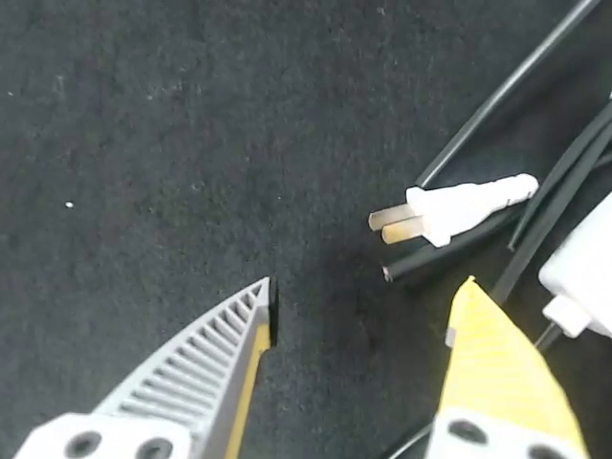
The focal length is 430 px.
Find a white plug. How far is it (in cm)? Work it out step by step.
Position in the image: (438, 214)
Edge pixels: (370, 223), (506, 207)
Apparent size = sqrt((506 - 370)^2 + (223 - 207)^2) = 137 px
Real size ≈ 4.3 cm
Depth = focal length * real size / apparent size = 430 * 4.3 / 137 = 13.5 cm
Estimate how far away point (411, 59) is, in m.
0.152
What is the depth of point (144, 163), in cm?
16.0
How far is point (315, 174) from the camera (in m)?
0.154
